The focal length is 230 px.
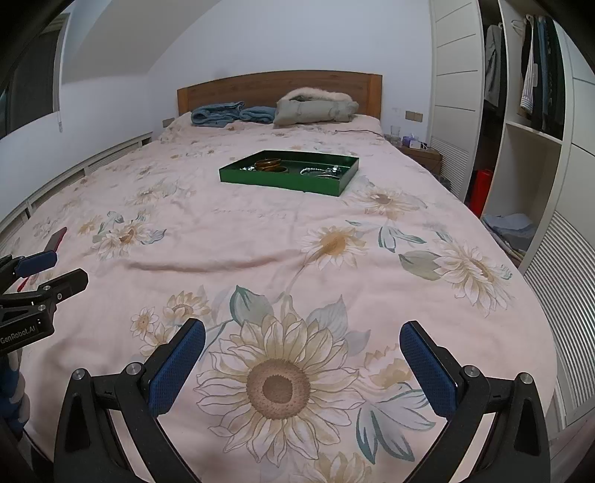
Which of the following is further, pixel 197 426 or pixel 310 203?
pixel 310 203

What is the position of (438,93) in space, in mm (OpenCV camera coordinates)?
(1142, -1345, 1313)

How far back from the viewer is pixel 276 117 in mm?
1318

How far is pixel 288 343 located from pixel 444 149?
1.901 m

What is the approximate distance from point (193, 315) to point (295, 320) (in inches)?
4.11

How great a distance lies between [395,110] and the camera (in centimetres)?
159.5

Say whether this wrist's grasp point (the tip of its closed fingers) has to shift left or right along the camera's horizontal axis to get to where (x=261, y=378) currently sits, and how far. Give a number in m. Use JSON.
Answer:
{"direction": "left", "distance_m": 0.035}

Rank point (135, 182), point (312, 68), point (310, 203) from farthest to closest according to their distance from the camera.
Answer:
point (312, 68) → point (135, 182) → point (310, 203)

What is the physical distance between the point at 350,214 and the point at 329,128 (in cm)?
117.2

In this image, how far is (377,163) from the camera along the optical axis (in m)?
0.641

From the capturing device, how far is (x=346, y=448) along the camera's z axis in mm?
115

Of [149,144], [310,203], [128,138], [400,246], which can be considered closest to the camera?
[400,246]

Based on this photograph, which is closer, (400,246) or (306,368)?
(306,368)

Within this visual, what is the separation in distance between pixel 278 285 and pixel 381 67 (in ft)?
6.758

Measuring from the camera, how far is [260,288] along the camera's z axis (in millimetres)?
244

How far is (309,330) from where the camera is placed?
0.654ft

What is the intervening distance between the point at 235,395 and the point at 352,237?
0.242m

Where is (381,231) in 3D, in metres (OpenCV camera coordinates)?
(0.115, -0.032, 0.321)

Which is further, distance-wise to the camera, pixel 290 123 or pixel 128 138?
pixel 128 138

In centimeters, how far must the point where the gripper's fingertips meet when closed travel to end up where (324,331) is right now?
7.9

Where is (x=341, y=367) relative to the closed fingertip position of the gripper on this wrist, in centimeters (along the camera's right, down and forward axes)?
(3.1, 5.8, 4.2)

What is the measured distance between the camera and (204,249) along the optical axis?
11.71 inches

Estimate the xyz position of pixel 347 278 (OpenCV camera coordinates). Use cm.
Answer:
(4.9, 2.8, 24.9)

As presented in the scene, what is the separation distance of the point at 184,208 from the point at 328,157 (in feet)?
1.348

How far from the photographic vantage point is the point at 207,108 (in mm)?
1418

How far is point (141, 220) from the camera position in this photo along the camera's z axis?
37.0 centimetres

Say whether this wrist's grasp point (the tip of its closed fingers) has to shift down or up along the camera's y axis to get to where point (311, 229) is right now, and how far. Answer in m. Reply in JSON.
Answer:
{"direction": "up", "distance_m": 0.071}
